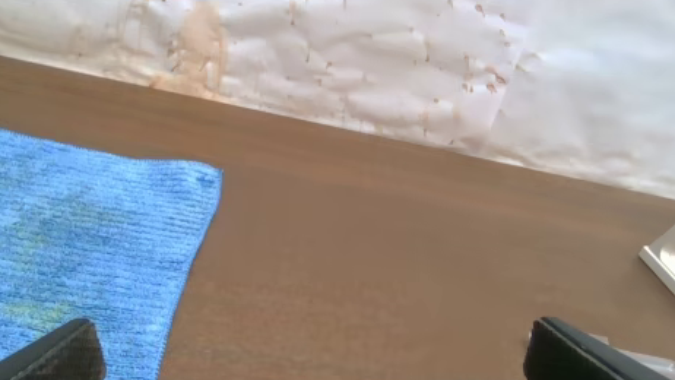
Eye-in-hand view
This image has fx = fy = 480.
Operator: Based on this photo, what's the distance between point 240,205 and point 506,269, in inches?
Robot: about 9.8 in
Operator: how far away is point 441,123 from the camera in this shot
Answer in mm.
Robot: about 635 mm
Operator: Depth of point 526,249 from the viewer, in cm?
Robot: about 48.7 cm
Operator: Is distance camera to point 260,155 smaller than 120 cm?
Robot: yes
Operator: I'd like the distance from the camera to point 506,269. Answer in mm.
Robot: about 447 mm
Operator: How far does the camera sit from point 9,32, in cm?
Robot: about 54.5 cm
